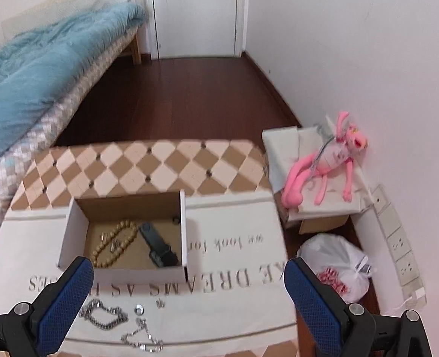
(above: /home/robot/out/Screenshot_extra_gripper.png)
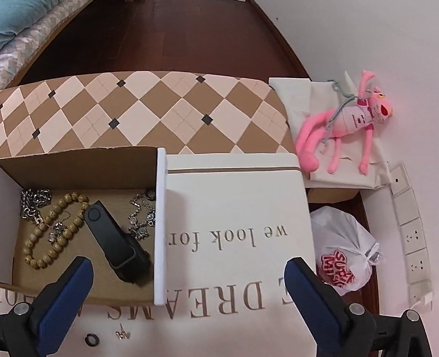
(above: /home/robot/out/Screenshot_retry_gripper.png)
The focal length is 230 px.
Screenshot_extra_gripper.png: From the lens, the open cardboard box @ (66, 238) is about 272 millimeters away.
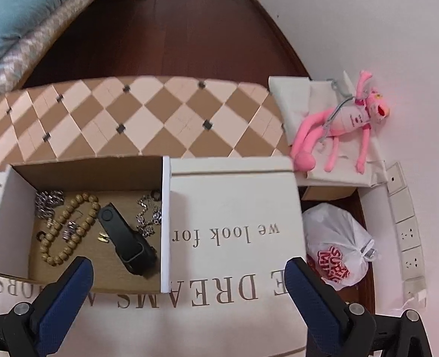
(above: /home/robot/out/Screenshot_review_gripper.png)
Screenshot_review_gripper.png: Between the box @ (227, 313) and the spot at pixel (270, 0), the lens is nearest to the box @ (227, 313).
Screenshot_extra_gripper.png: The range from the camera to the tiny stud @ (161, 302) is 290 millimeters.
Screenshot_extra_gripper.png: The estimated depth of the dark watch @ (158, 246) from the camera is 299 millimeters.
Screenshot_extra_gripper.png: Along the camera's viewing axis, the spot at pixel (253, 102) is 1570 millimeters out.
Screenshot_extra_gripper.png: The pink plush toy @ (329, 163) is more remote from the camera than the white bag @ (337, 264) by 166 millimeters.
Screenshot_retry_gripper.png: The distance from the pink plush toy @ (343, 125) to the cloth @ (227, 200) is 594 millimeters.
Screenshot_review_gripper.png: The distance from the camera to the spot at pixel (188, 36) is 1210 millimeters.
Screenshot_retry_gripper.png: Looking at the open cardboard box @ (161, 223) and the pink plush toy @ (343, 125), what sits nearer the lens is the open cardboard box.
